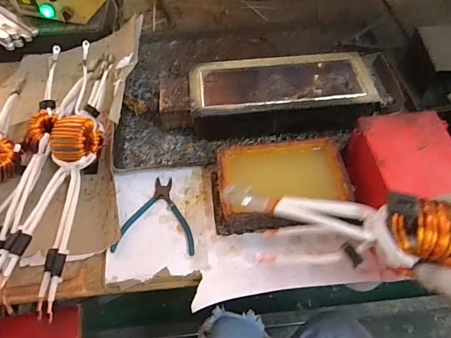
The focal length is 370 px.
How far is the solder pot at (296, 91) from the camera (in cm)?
71.4
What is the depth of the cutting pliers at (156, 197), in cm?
60.4
